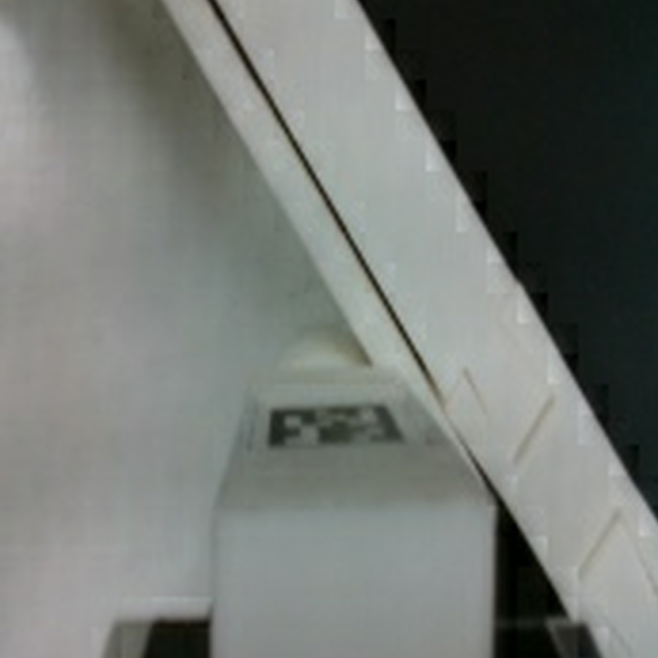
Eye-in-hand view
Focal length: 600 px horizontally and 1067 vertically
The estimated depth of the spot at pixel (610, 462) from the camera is 13.1 centimeters.
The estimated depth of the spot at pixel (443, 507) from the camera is 6.5 centimeters.
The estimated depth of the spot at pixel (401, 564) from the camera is 6.4 centimeters.
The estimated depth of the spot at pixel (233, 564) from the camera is 6.3 centimeters.
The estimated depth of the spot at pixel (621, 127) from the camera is 15.5 centimeters.
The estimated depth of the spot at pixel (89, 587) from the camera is 16.3 centimeters.
